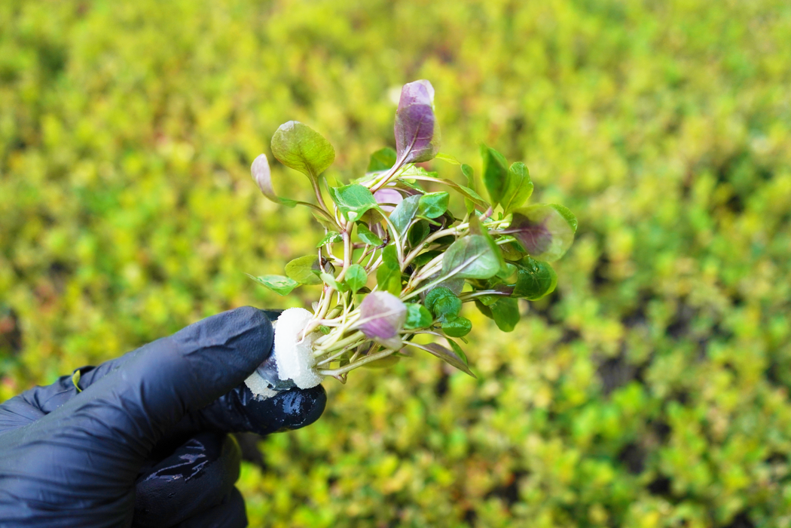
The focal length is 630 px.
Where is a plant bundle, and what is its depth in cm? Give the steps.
Position in the image: (404, 251)
Edges: (248, 382), (532, 187)
Apparent size = √((532 − 248)² + (382 − 187)²) = 345 px
Actual size ≈ 10.5 cm
Distance = focal length × actual size ÷ apparent size = 630 × 10.5 ÷ 345 = 19.2 cm
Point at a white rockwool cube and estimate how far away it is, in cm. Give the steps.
Position in the image: (290, 354)
Edges: (273, 395), (305, 309)
Apparent size = √((305 − 273)² + (395 − 309)²) = 92 px
Actual size ≈ 2.9 cm
Distance = focal length × actual size ÷ apparent size = 630 × 2.9 ÷ 92 = 19.9 cm
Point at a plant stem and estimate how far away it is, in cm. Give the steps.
Position in the image: (356, 363)
Edges: (321, 374), (395, 351)
Apparent size = √((395 − 321)² + (374 − 351)²) = 77 px
Actual size ≈ 2.4 cm
Distance = focal length × actual size ÷ apparent size = 630 × 2.4 ÷ 77 = 19.6 cm
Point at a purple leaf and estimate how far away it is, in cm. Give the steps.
Position in the image: (416, 124)
Edges: (415, 162), (416, 81)
Apparent size = √((416 − 415)² + (162 − 81)²) = 81 px
Actual size ≈ 2.4 cm
Distance = focal length × actual size ÷ apparent size = 630 × 2.4 ÷ 81 = 18.7 cm
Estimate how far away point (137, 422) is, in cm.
18.9
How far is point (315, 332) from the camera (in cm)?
20.5
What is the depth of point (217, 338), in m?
0.20
